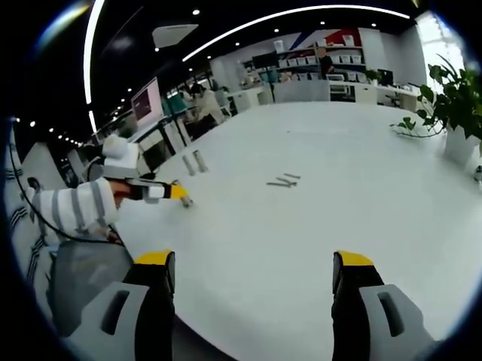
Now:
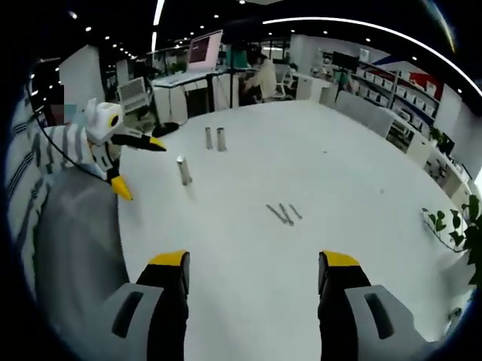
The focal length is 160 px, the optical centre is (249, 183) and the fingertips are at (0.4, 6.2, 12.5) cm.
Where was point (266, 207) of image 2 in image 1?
[267, 184]
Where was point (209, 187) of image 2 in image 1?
[210, 198]
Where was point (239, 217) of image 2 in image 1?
[251, 202]
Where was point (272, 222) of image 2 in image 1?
[278, 192]
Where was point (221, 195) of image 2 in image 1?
[224, 197]
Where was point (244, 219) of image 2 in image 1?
[255, 201]
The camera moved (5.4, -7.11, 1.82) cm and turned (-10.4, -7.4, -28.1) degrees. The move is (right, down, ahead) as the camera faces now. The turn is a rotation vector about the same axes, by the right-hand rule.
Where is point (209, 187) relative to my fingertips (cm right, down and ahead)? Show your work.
Same point in image 1: (210, 198)
Lens distortion: small
Corrected for the turn = (210, 198) rotated by (10.4, 7.4, 28.1) degrees = (235, 155)
Shift in y = 155 − 187 = -32 px
Pixels from centre = 155 − 183 = -28 px
Depth = (focal length × move down − pixels from centre × move ahead) / shift = (160 × (-7.11) − (-28) × 1.82) / (-32) = (-1137.6 − (-50.96)) / (-32) = -1086.64 / (-32) = 34.0 cm
Right of the camera = (x − centre x) × depth / focal length = (209 − 249) × 34.0 / 160 = -8.5 cm
Down from the camera = (y − centre y) × depth / focal length = (187 − 183) × 34.0 / 160 = 0.8 cm
From the fingertips = (right, down, depth) − fingertips = (-8.5, 0.8, 34.0) − (0.4, 6.2, 12.5) = (-8.9, -5.4, 21.5) cm
Between the fingers? no
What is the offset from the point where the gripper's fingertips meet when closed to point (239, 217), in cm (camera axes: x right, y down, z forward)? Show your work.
Same point in image 1: (251, 202)
Lens distortion: small
Corrected for the turn = (251, 202) rotated by (10.4, 7.4, 28.1) degrees = (269, 178)
Shift in y = 178 − 217 = -39 px
Pixels from centre = 178 − 183 = -5 px
Depth = (focal length × move down − pixels from centre × move ahead) / shift = (160 × (-7.11) − (-5) × 1.82) / (-39) = (-1137.6 − (-9.1)) / (-39) = -1128.5 / (-39) = 28.9 cm
Right of the camera ≈ -1.7 cm
Down from the camera ≈ 6.4 cm
From the fingertips = (right, down, depth) − fingertips = (-1.7, 6.4, 28.9) − (0.4, 6.2, 12.5) = (-2.1, 0.2, 16.4) cm
Between the fingers? no
